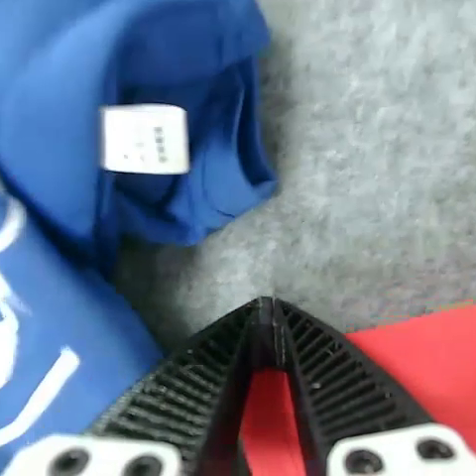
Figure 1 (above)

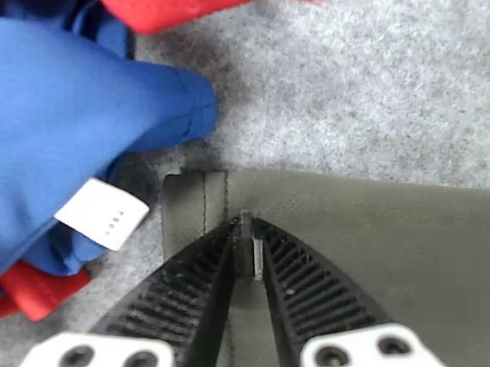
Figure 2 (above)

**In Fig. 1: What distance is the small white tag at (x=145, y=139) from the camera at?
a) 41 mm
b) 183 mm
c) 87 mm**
c

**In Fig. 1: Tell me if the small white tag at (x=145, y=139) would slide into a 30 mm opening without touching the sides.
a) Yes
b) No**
a

